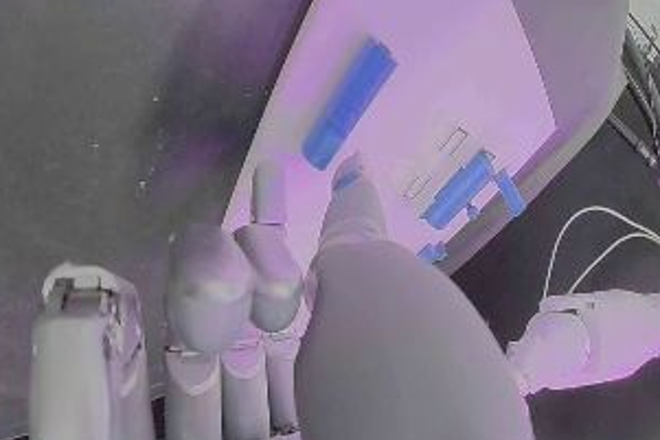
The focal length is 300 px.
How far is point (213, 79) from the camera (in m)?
0.09
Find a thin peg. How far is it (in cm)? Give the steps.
Pixel: (349, 101)
Edges: (309, 160), (385, 47)
Size in the image = sqrt((385 - 309)^2 + (160 - 47)^2) = 136 px
True size ≈ 5.1 cm
Depth = focal length * true size / size in the image = 300 * 5.1 / 136 = 11.2 cm
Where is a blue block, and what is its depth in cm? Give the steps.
Pixel: (459, 189)
Edges: (432, 224), (489, 158)
Size in the image = sqrt((489 - 432)^2 + (224 - 158)^2) = 87 px
True size ≈ 6.0 cm
Depth = focal length * true size / size in the image = 300 * 6.0 / 87 = 20.7 cm
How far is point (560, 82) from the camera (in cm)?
21.0
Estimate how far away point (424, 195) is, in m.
0.21
